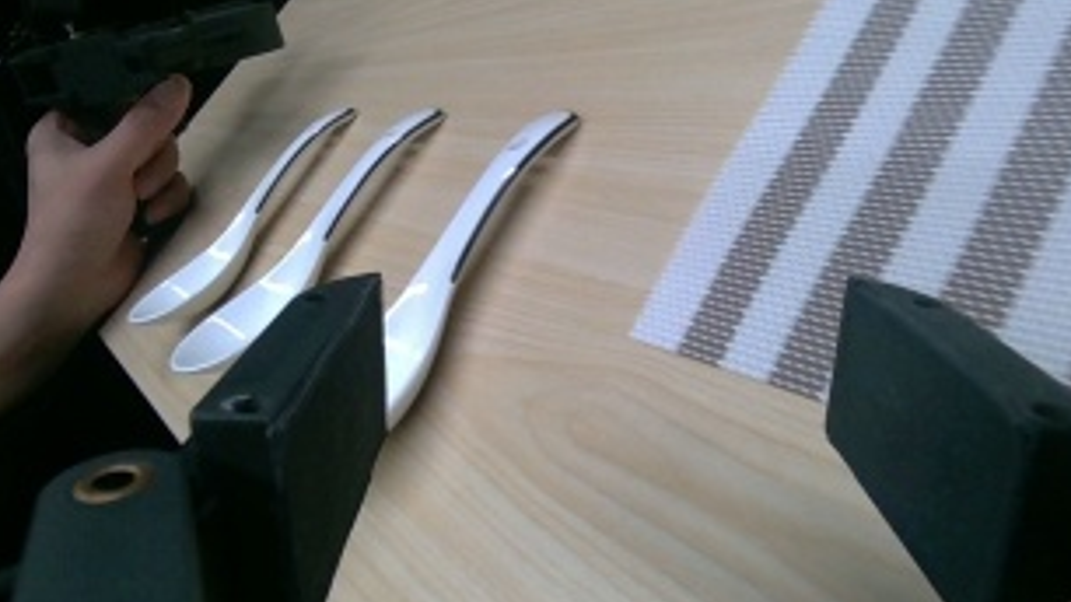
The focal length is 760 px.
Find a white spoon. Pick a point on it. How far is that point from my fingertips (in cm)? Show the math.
Where the fingertips would meet: pixel (594, 313), depth: about 11.2 cm
White spoon: pixel (222, 334), depth: about 26.4 cm
Ahead = object depth - fingertip depth = 26.4 - 11.2 = 15.2 cm
Right of the fingertips: about -11.7 cm
Down from the fingertips: about 1.6 cm
Total distance = sqrt(ahead^2 + right^2 + down^2) = sqrt(15.2^2 + (-11.7)^2 + 1.6^2) = 19.2 cm
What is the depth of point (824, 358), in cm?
14.0
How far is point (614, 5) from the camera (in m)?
0.27
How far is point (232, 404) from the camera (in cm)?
7.0
